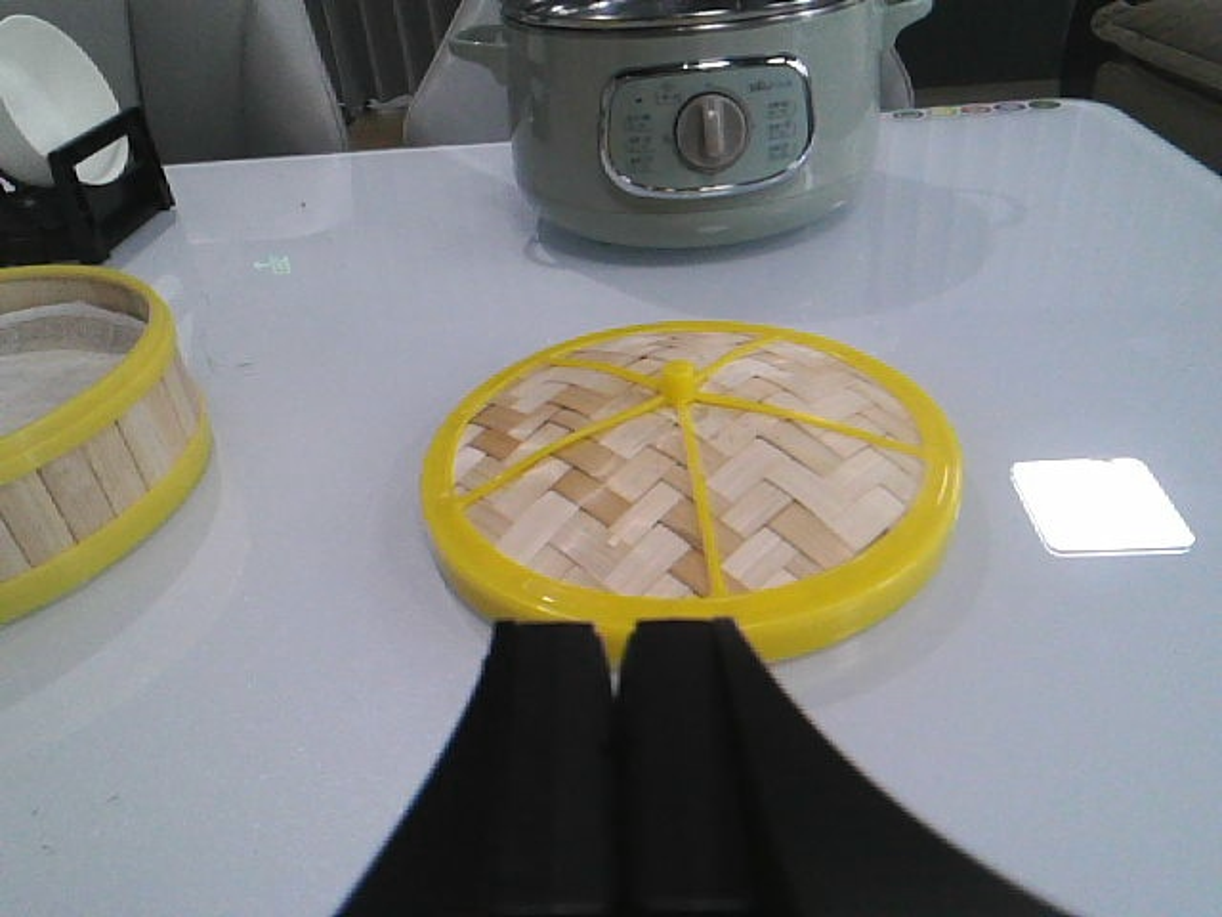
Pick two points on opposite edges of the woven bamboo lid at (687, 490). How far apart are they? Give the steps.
Real span ≈ 20.7 cm
Edges: (422, 490), (959, 490)
Span in pixels = 959 − 422 = 537 px
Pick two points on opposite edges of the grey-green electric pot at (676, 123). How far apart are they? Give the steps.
Real span ≈ 22.8 cm
Edges: (512, 123), (877, 123)
Span in pixels = 877 − 512 = 365 px
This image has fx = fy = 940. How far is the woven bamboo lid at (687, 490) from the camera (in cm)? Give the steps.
Depth = focal length × real span / span in pixels = 940 × 20.7 / 537 = 36.2 cm
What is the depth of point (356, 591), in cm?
36.3
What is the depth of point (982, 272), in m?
0.548
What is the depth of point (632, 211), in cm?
56.2
